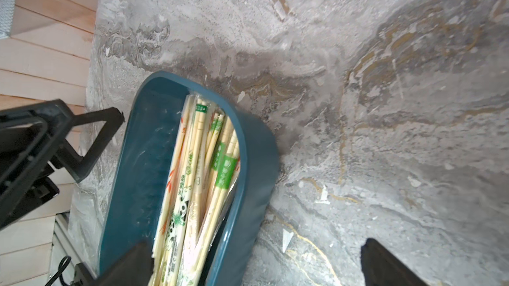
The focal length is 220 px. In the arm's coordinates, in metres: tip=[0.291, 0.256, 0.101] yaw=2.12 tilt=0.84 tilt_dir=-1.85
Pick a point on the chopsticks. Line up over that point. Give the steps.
Chopsticks: pixel (196, 189)
Going straight down, the gripper lands at: (330, 211)
Offset right in the image ≈ -0.124 m
Offset up in the image ≈ 0.009 m
Image right, in the arm's axes = (cos(yaw), sin(yaw)) = (cos(2.12), sin(2.12)) = (-0.522, 0.853)
Image up, in the arm's axes = (-sin(yaw), cos(yaw)) = (-0.853, -0.522)
Move = offset right × image right + offset up × image up = -0.124 × (-0.522, 0.853) + 0.009 × (-0.853, -0.522) = (0.057, -0.110) m
Goal = tip + move = (0.291, 0.256) + (0.057, -0.110) = (0.348, 0.146) m
Distance to move = √(0.057² + (-0.110)²) = 0.124 m
Lined up already (within 0.02 m)? 0.124 ≥ 0.02, so no
